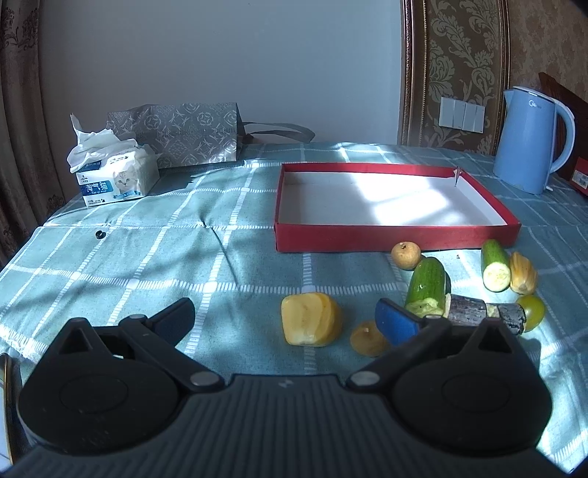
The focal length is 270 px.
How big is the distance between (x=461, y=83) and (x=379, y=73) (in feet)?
0.838

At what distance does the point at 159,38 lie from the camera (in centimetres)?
60.3

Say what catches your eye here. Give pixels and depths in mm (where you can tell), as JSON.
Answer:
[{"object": "yellow jackfruit pod", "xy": [523, 273]}, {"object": "larger yellow chunk", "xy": [311, 319], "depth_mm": 186}, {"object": "shallow red tray", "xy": [397, 234], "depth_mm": 261}, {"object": "small round yellow fruit", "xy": [368, 338], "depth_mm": 171}, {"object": "small brown longan", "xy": [405, 256], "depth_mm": 244}, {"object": "green tomato", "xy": [532, 311]}]

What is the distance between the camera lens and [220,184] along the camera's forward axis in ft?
1.432

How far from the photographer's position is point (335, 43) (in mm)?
622

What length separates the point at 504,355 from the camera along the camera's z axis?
55 mm

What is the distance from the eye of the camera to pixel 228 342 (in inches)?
7.55

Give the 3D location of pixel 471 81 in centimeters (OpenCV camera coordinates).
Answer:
(55.2, -44.9, 57.8)

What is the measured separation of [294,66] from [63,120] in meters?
0.864

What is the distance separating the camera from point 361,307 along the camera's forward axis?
21.8 cm

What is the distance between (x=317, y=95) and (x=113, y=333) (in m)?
0.774

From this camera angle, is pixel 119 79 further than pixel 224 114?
Yes

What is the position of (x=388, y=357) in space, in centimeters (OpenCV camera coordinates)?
(2.9, 3.5, 6.8)

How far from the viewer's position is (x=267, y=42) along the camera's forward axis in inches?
24.69

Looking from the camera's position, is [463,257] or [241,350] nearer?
[241,350]

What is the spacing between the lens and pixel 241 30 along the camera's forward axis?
606 millimetres

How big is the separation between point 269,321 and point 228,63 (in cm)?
72.8

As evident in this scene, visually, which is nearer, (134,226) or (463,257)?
(463,257)
